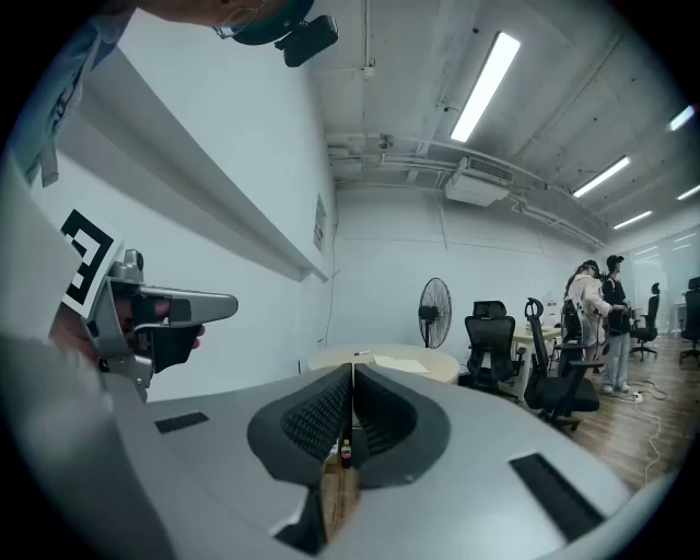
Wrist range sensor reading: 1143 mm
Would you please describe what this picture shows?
A fisheye view from a gripper shows a white-walled office with a round table, a black fan, black office chairs, ceiling lights and two people standing on the right, while someone on the left holds another gripper device.

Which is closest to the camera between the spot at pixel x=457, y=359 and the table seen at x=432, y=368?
the table seen at x=432, y=368

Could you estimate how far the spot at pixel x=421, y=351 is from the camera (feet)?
4.1 feet

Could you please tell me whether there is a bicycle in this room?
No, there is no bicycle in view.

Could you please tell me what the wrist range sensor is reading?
1143 mm

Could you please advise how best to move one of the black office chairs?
Hold the backrest and roll it gently.

